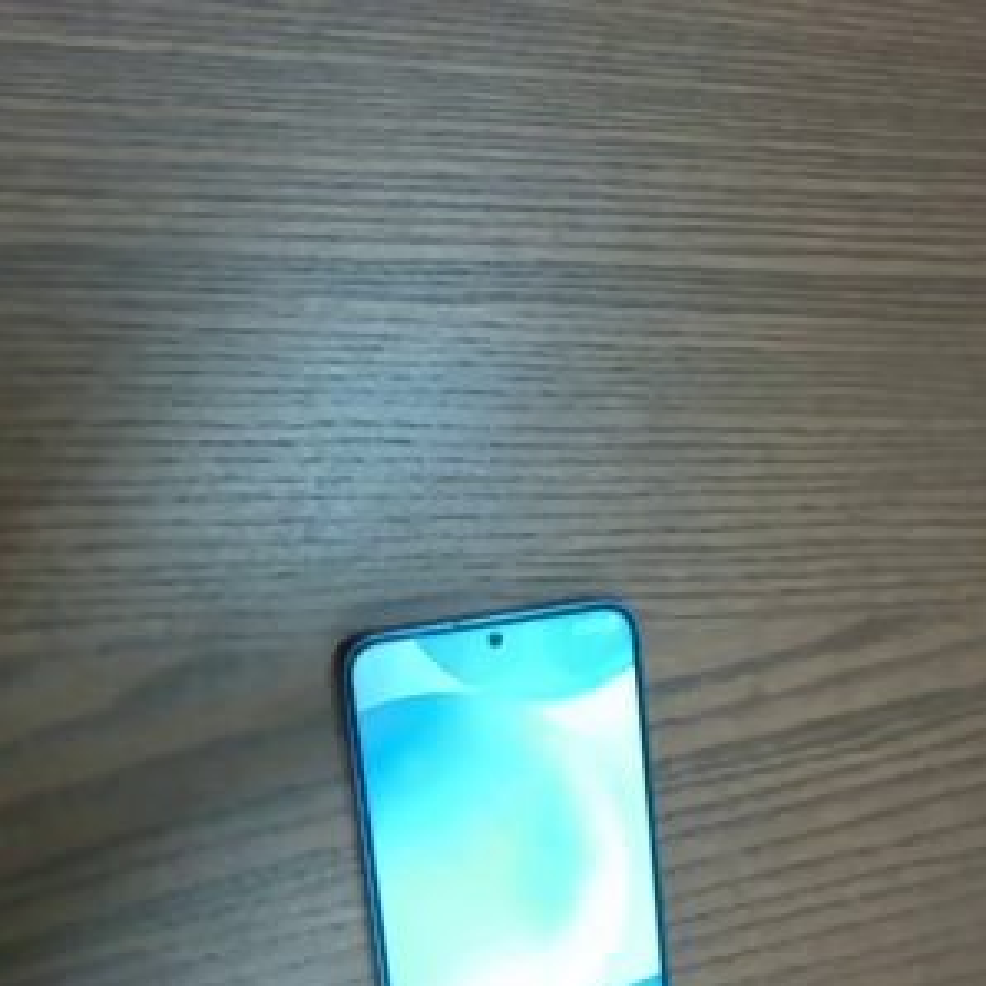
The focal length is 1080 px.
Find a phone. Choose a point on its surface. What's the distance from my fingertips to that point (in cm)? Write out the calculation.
Where the fingertips would meet: at (481, 978), depth ~ 9.5 cm
Phone: at (494, 699), depth ~ 26.3 cm
Forward = object depth - fingertip depth = 26.3 - 9.5 = 16.8 cm
Right of the fingertips ~ 0.1 cm
Down from the fingertips ~ -0.9 cm
Distance = sqrt(forward**2 + right**2 + down**2) = sqrt(16.8**2 + 0.1**2 + (-0.9)**2) = 16.8 cm
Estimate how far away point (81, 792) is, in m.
0.25
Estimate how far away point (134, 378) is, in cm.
24.1
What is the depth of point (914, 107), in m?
0.29
